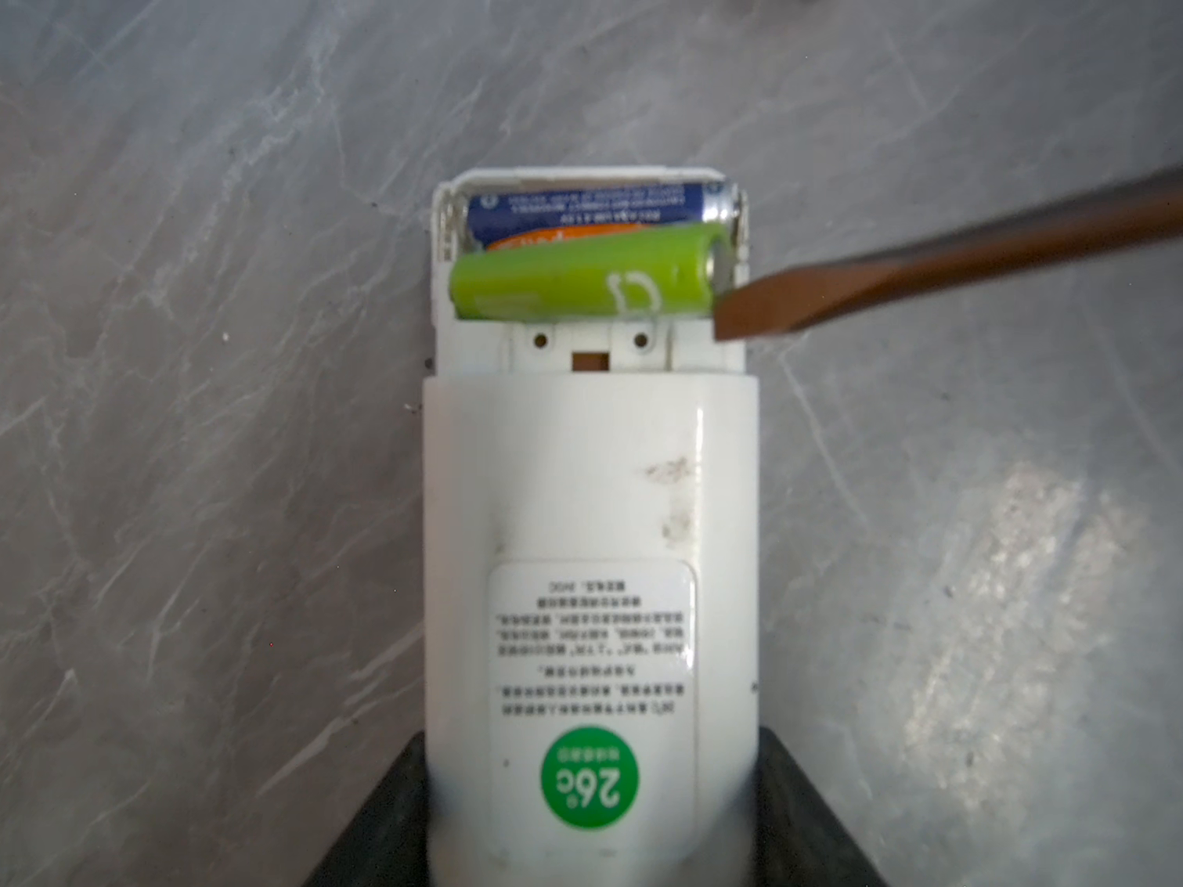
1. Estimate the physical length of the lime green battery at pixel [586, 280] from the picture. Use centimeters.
4.2 cm.
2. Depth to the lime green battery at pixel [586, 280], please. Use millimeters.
80 mm.
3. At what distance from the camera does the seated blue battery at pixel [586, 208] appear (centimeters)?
8.5 cm.
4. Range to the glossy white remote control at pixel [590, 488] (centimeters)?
8.0 cm.
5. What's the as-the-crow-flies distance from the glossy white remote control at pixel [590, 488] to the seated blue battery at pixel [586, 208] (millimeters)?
42 mm.
